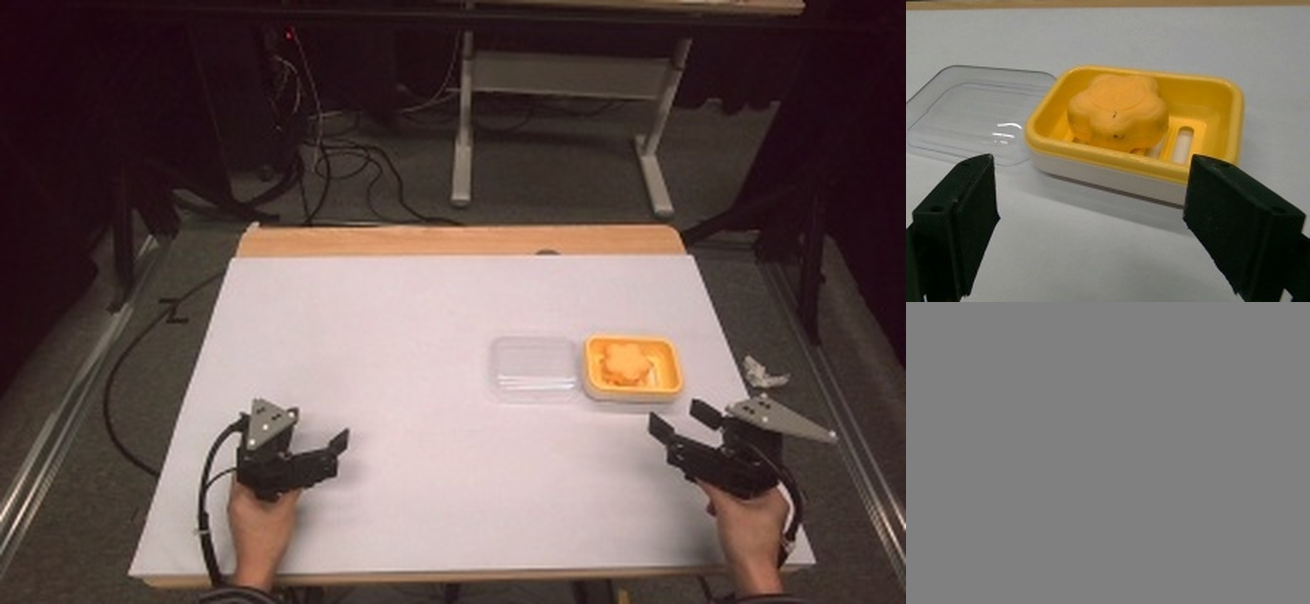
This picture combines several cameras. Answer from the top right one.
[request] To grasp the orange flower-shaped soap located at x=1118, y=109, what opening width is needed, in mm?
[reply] approximately 63 millimetres
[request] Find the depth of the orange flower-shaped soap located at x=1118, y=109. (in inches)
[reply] approximately 7.4 inches
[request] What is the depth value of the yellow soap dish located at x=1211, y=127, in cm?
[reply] approximately 21.7 centimetres
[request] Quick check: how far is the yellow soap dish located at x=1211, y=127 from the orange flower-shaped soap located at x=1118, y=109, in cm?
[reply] approximately 7.5 centimetres
